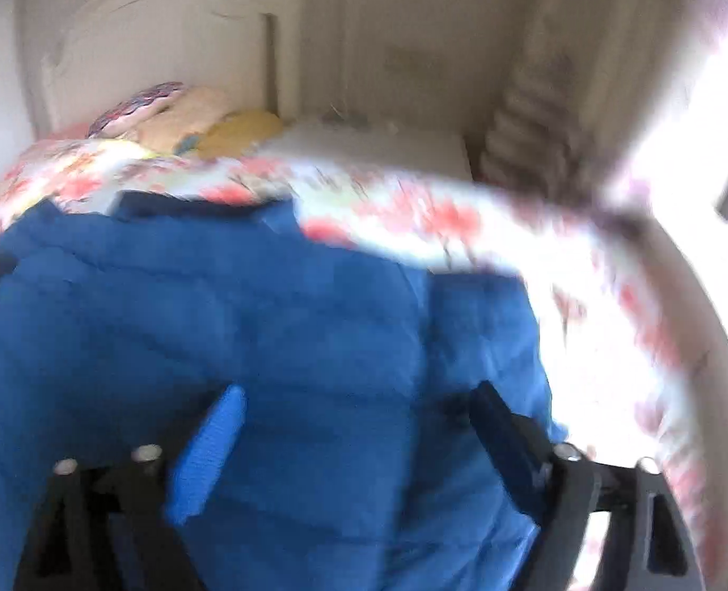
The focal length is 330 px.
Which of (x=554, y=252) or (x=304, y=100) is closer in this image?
(x=554, y=252)

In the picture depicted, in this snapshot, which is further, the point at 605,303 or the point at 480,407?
the point at 605,303

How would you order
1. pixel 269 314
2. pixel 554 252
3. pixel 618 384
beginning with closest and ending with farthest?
1. pixel 269 314
2. pixel 618 384
3. pixel 554 252

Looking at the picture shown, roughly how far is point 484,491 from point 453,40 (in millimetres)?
1041

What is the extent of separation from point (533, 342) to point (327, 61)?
101.6 cm

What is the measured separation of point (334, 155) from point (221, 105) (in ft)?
1.638

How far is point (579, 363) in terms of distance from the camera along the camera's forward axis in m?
0.201

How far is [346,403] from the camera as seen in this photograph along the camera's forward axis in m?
0.119

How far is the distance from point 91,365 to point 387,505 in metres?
0.142

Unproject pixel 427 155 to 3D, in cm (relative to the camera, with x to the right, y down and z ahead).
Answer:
(16.0, -34.8, 75.0)

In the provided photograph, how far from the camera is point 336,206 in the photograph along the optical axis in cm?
30.4

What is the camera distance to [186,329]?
130mm

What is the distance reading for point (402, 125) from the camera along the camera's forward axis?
89.2 centimetres

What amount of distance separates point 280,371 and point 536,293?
218mm

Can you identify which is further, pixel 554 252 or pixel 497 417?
pixel 554 252

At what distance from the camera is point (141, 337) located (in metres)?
0.124

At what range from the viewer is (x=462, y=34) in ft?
2.244

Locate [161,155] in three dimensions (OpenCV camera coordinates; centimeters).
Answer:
(-32.2, -22.5, 41.2)

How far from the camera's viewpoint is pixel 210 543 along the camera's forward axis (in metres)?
0.077

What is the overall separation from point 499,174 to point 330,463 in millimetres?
754

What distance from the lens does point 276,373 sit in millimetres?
123

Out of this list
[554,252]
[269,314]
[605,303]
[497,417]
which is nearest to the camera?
[497,417]

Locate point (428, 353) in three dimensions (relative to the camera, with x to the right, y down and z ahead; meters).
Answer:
(0.028, 0.025, 0.135)
